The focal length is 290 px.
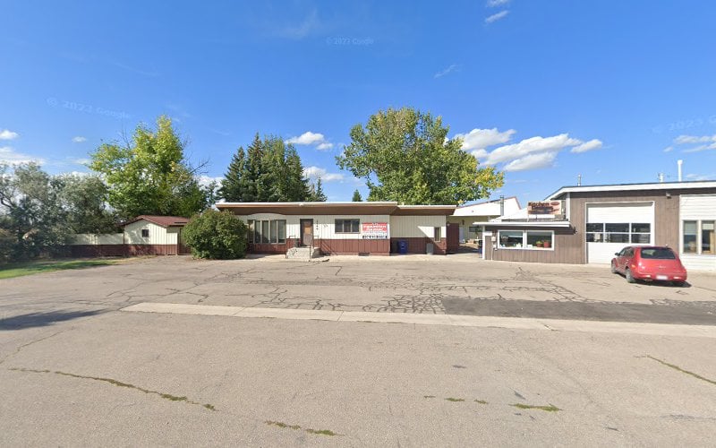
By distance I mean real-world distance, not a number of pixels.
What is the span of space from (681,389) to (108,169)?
125 feet

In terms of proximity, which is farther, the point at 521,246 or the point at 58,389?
the point at 521,246

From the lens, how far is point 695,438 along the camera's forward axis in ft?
9.15

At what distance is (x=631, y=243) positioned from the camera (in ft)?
54.4

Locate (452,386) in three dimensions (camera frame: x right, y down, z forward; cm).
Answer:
(122, 209, 375)

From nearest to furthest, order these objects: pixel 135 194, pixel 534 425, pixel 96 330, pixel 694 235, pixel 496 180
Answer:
pixel 534 425 < pixel 96 330 < pixel 694 235 < pixel 135 194 < pixel 496 180

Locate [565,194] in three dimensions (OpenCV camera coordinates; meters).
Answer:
(12.93, -1.82, 18.14)

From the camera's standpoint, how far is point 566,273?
14.0 metres

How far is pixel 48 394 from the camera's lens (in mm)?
3510

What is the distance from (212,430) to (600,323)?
7.87 metres

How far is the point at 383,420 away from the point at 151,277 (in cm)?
1329

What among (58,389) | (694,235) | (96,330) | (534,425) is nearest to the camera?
(534,425)

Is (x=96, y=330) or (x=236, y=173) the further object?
(x=236, y=173)

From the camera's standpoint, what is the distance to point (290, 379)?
3.89 meters

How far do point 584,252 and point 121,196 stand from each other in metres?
37.4

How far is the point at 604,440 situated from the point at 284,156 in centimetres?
4389

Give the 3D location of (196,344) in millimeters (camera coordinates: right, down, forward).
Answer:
(-2851, 2124, 5129)

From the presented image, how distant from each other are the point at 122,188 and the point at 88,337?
28425 mm

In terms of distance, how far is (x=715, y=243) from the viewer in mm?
15203

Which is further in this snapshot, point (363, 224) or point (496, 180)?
point (496, 180)

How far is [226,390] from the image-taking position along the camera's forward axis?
3615mm

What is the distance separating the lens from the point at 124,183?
27.7 metres

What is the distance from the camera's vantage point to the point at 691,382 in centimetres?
395
